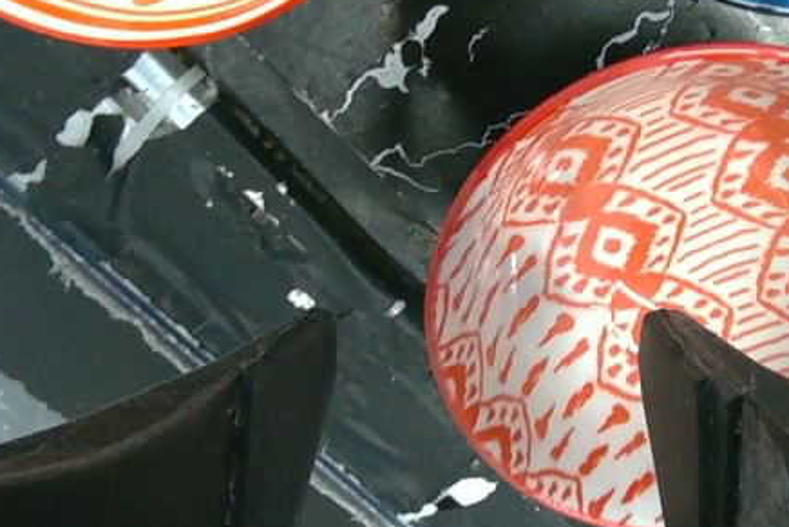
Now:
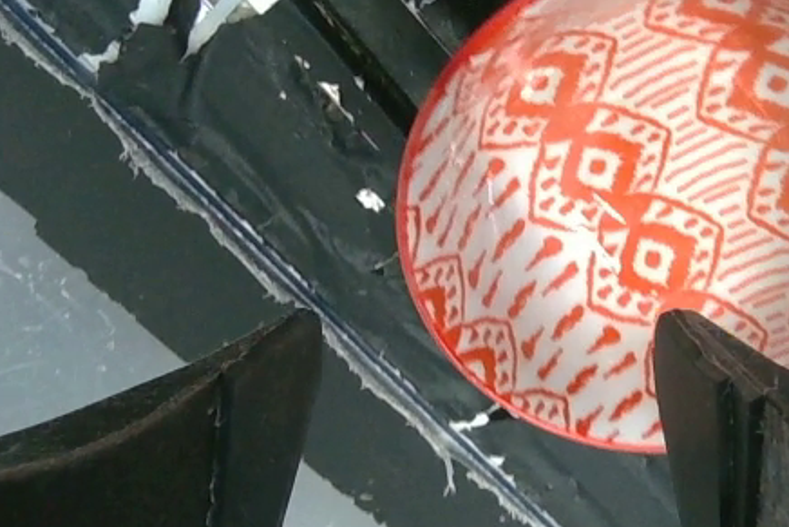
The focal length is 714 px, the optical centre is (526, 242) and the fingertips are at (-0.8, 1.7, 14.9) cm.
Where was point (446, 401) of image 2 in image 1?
[392, 493]
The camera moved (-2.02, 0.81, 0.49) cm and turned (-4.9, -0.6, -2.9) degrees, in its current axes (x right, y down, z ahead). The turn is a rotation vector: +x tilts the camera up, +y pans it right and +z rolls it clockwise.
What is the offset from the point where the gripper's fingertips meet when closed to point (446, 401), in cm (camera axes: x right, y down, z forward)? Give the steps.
Same point in image 1: (392, 493)
Lens distortion: small
Corrected for the turn = (392, 493) rotated by (4.9, 0.6, 2.9) degrees = (392, 419)
Parallax in x = 392 - 446 = -54 px
Pixels from centre = 392 - 526 = -134 px
Depth = (focal length * move right - pixels from centre * move ahead) / parallax = (714 * (-2.02) - (-134) * 0.49) / (-54) = (-1442.28 - (-65.66)) / (-54) = -1376.62 / (-54) = 25.5 cm
Right of the camera = (x - centre x) * depth / focal length = (446 - 526) * 25.5 / 714 = -2.9 cm
Down from the camera = (y - centre y) * depth / focal length = (401 - 242) * 25.5 / 714 = 5.7 cm
From the fingertips = (right, down, depth) - fingertips = (-2.9, 5.7, 25.5) - (-0.8, 1.7, 14.9) = (-2.1, 4.0, 10.6) cm
Would closing now pinch that exact spot? no
